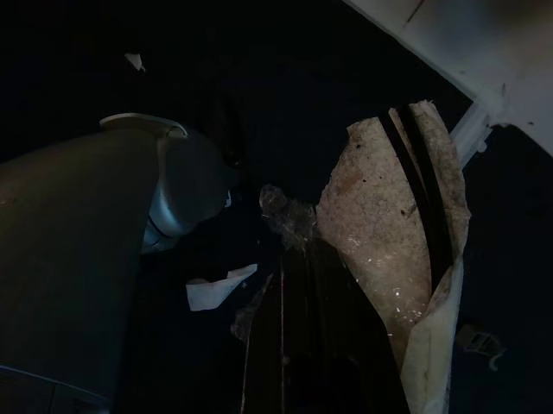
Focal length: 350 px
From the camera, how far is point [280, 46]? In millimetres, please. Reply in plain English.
Maybe 619 mm.
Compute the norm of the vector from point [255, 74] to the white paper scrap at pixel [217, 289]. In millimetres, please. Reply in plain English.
Roughly 383 mm.
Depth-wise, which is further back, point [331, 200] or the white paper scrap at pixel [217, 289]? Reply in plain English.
The white paper scrap at pixel [217, 289] lies farther out.
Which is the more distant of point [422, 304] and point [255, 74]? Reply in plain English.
Point [255, 74] is more distant.
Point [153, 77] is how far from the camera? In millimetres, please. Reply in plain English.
It's roughly 619 mm from the lens.
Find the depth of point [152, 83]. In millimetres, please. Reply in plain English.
Somewhere near 613 mm.
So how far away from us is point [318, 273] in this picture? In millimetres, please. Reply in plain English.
I'd say 85 mm.
